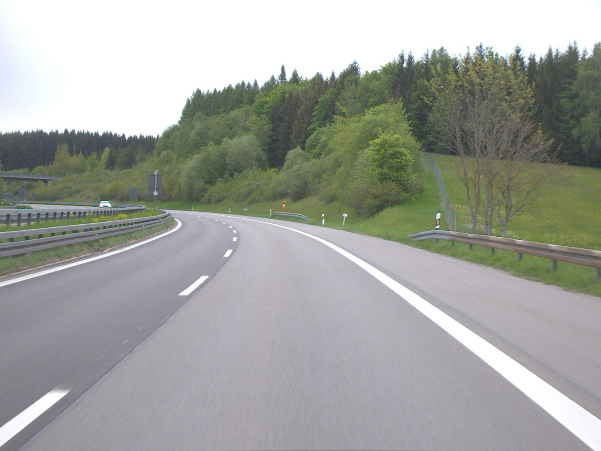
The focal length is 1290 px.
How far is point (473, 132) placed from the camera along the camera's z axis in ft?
204

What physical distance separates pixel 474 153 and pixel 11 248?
121 feet

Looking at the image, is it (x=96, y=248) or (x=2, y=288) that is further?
(x=96, y=248)

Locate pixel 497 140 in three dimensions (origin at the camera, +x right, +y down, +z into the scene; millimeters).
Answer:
(9411, -4015, 61360)

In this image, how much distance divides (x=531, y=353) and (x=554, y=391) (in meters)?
2.72

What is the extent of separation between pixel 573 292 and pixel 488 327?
25.0 ft

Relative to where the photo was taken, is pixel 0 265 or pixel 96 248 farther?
pixel 96 248

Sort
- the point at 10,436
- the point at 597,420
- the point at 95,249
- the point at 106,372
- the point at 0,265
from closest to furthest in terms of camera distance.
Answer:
the point at 10,436
the point at 597,420
the point at 106,372
the point at 0,265
the point at 95,249

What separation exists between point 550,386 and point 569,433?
235 cm

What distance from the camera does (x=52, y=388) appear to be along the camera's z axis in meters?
11.0

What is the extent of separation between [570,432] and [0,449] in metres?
3.76

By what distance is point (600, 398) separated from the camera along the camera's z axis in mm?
10174

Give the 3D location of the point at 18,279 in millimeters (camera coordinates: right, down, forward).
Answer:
(-5838, 1115, 26741)

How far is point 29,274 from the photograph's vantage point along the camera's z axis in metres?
28.9

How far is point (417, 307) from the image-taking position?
19.5 m

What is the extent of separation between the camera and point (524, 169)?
194 feet

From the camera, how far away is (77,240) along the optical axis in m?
38.0

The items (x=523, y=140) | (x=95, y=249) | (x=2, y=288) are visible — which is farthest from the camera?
(x=523, y=140)

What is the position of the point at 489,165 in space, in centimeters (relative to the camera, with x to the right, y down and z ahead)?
(919, -288, 6239)

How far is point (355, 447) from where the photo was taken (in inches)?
322

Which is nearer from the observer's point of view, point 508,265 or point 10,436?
point 10,436

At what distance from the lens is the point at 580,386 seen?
1089 centimetres

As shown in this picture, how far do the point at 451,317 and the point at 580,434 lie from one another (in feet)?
30.1
